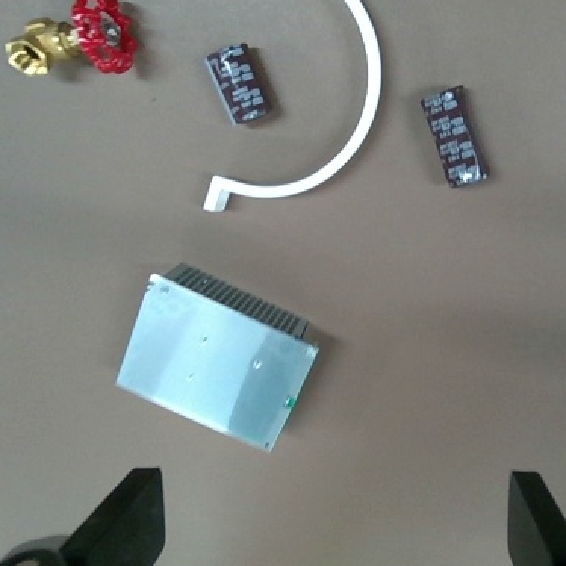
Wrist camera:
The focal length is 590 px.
### In the camera's view, which way would the red-handled brass valve @ 97,32 need to slide to line up with the white strip @ 370,35: right or left?
right

### From the camera's view, which side of the white strip @ 370,35 faces away from the red-handled brass valve @ 97,32, right or left, so a sideways reach there won't hit the red-handled brass valve @ 97,32?
right

